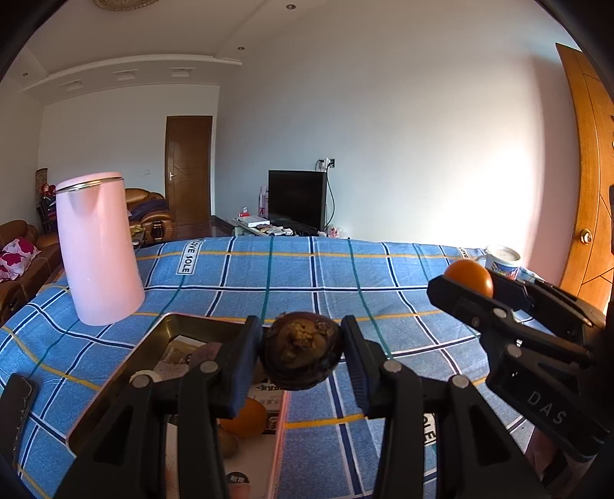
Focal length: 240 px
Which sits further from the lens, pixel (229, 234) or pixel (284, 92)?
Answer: That would be pixel (229, 234).
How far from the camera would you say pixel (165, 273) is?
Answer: It's about 0.39 metres away.
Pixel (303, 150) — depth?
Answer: Looks like 1.95 metres.
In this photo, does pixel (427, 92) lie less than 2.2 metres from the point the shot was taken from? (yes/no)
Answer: Yes.
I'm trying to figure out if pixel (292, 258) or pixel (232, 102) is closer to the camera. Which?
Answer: Pixel (292, 258) is in front.
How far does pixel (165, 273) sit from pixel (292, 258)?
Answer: Roughly 0.24 metres in a straight line.
